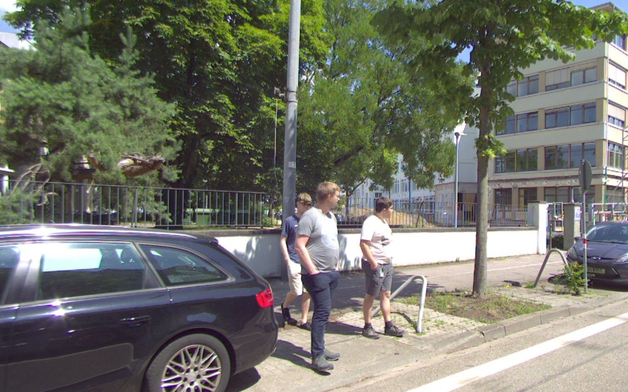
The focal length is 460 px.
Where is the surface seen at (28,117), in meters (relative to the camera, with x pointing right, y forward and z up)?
(-6.46, 11.07, 1.70)

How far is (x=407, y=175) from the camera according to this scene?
87.8ft

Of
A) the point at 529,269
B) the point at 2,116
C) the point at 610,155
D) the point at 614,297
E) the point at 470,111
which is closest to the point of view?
the point at 470,111

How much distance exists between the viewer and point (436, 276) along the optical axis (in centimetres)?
1036

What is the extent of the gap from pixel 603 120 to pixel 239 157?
37.7 metres

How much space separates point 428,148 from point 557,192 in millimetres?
32383

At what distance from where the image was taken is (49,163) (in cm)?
1110

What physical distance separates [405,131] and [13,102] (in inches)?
737

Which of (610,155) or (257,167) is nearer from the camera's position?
(257,167)

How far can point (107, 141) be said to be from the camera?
10537mm

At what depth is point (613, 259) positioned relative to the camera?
942 cm

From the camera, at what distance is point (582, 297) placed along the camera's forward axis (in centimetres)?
830

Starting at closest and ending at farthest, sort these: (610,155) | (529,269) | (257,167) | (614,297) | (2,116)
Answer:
(614,297)
(2,116)
(529,269)
(257,167)
(610,155)

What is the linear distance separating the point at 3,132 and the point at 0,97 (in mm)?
740

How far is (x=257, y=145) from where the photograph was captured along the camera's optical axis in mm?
19495

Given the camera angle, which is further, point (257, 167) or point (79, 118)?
point (257, 167)

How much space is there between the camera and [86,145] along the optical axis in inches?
401

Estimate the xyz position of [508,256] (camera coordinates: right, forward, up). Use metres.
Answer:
(6.36, 14.69, -1.91)

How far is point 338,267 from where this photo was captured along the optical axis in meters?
5.02

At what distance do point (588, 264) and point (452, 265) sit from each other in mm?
3692

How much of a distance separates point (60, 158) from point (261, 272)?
8730 millimetres

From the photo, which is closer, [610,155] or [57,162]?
[57,162]

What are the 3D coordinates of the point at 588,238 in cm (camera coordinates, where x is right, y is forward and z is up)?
(568, 922, -85)
